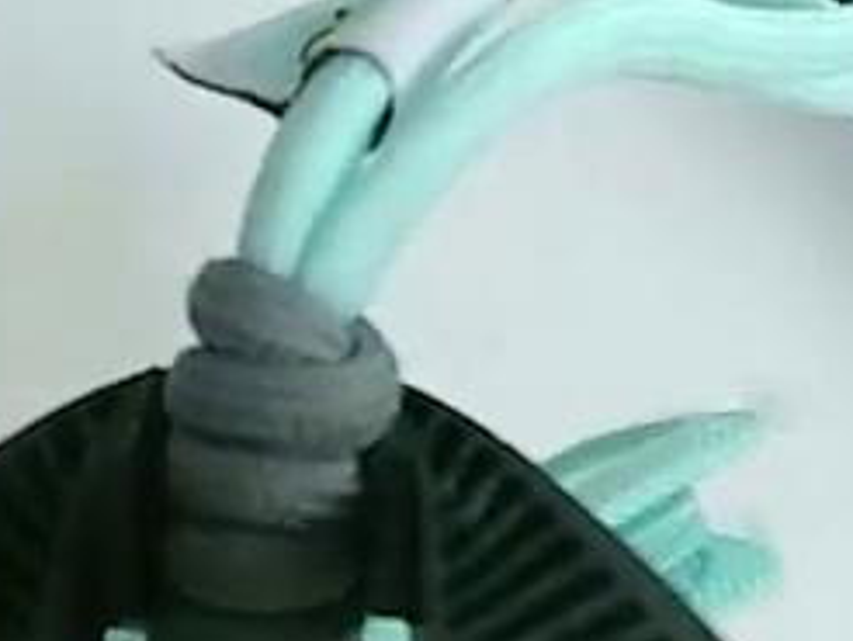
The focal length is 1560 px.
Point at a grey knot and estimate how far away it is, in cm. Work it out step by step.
Pixel: (289, 386)
Endpoints: (168, 528), (360, 553)
Size in pixels = √((360 − 168)² + (553 − 528)²) = 194 px
True size ≈ 1.6 cm
Depth = focal length × true size / size in pixels = 1560 × 1.6 / 194 = 12.9 cm
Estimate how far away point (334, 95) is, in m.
0.125
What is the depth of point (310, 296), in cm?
12.5
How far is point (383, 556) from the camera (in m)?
0.127
